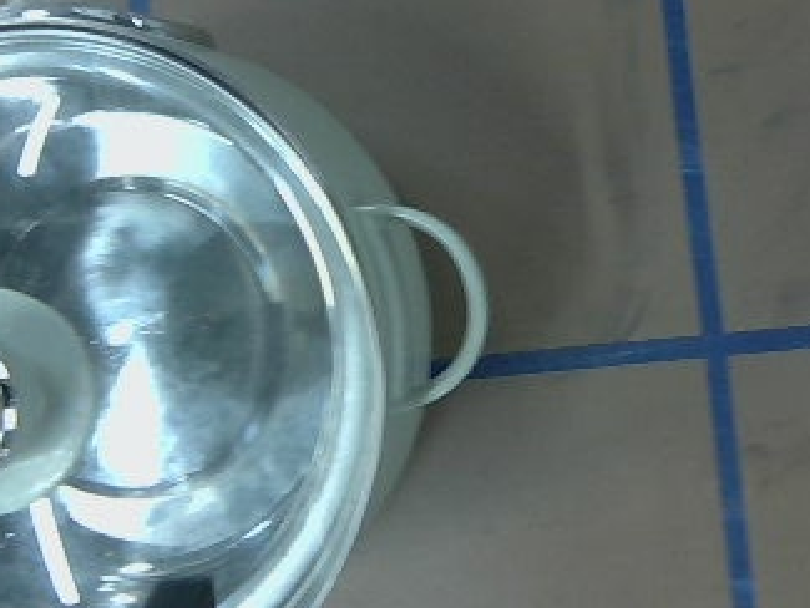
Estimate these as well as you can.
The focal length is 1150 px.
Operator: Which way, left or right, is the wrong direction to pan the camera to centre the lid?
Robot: right
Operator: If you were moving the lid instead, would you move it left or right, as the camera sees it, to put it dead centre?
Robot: right
